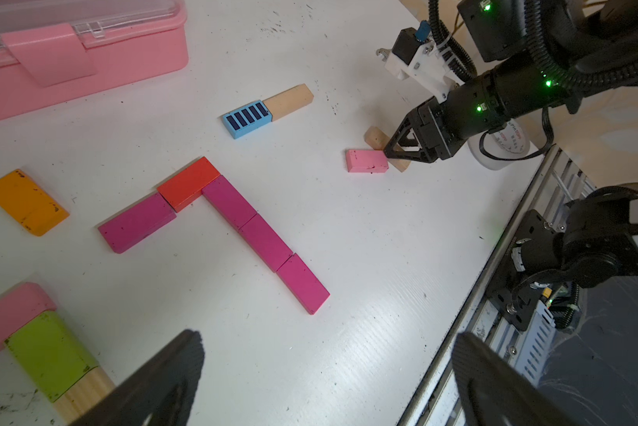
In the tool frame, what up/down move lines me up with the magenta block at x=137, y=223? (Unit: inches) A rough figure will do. Down: 2 in
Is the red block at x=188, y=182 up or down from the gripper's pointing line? Down
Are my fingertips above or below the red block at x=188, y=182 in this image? Below
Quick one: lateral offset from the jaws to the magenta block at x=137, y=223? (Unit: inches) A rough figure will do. Left: 8 in
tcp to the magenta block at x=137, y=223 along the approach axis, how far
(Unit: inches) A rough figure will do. Roughly 6 in
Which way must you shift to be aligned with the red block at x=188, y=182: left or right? Left
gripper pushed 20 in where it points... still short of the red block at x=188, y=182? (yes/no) No
